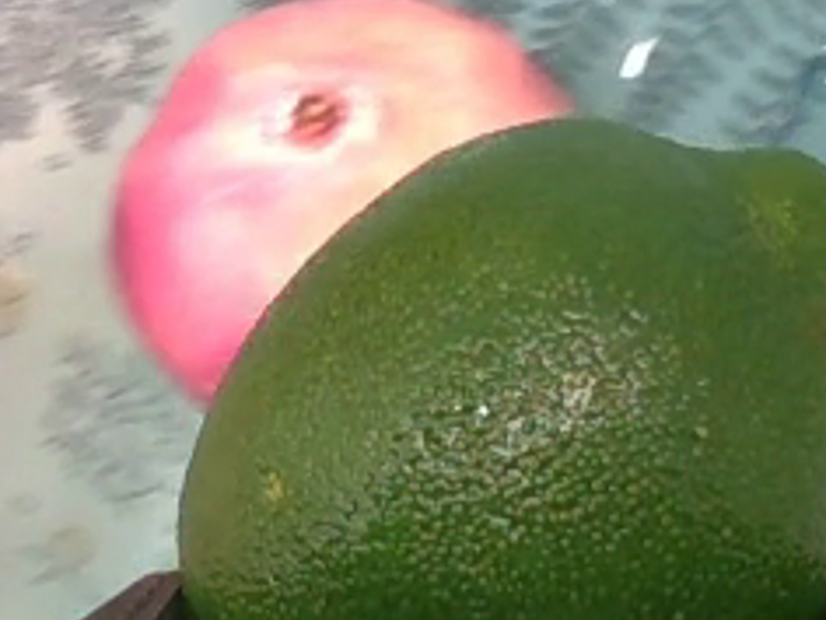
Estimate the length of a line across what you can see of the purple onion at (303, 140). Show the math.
Actual size: about 6.7 cm
Opposite edges: (119, 290), (459, 15)
Apparent size = sqrt((459 - 119)^2 + (290 - 15)^2) = 437 px
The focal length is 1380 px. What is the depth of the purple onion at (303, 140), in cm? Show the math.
Distance from the camera = focal length * actual size / apparent size = 1380 * 6.7 / 437 = 21.2 cm
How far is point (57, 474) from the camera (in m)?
0.29
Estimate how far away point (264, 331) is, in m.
0.14
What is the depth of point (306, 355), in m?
0.13
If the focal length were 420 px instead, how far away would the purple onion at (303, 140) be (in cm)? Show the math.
Distance from the camera = focal length * actual size / apparent size = 420 * 6.7 / 437 = 6.4 cm
